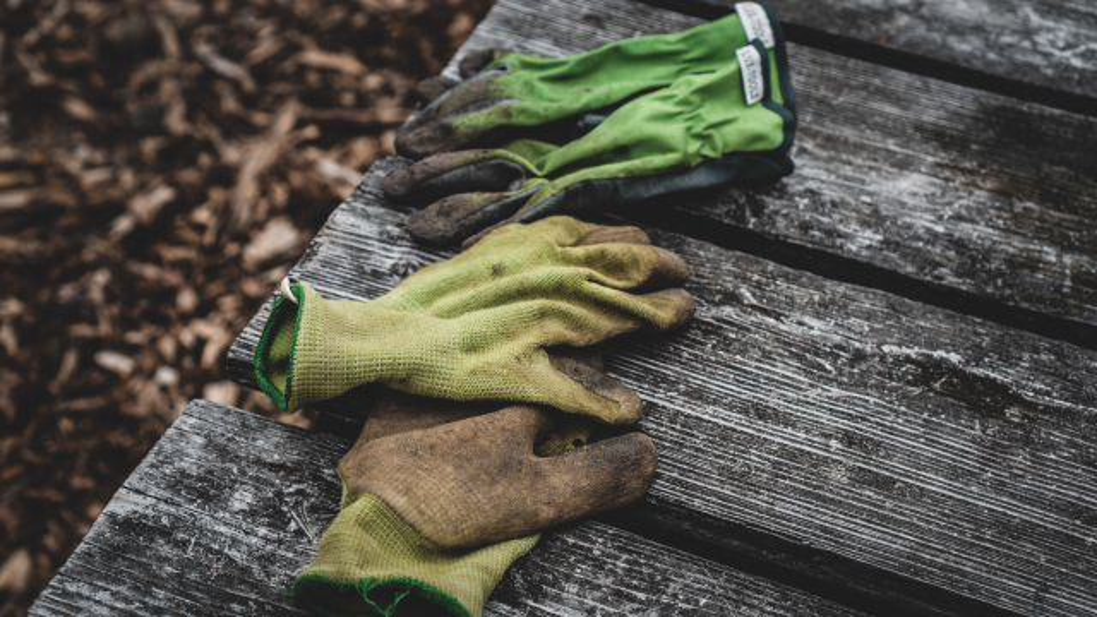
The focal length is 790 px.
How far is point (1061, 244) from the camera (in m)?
0.52
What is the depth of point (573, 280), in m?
0.44
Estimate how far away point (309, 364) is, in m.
0.37
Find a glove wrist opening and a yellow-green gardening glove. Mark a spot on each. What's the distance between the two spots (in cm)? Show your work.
Glove wrist opening: pixel (280, 348), depth ~ 39.1 cm
Yellow-green gardening glove: pixel (485, 323), depth ~ 41.6 cm
Offset across the image ~ 10.0 cm
Depth offset = 41.6 - 39.1 = 2.5 cm
Distance = sqrt(offset across the image**2 + depth offset**2) = sqrt(10.0**2 + 2.5**2) = 10.3 cm
